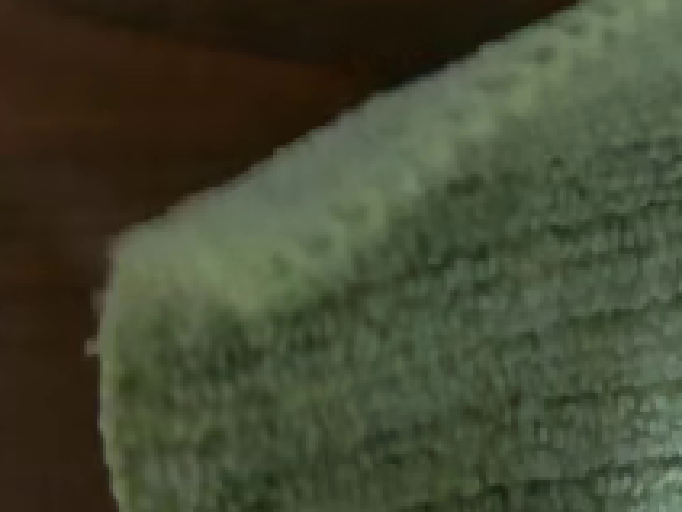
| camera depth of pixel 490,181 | 8.5 cm |
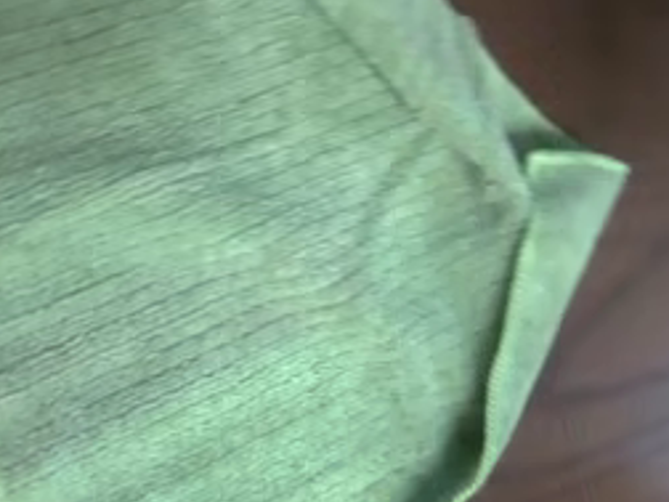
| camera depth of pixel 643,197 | 40.7 cm |
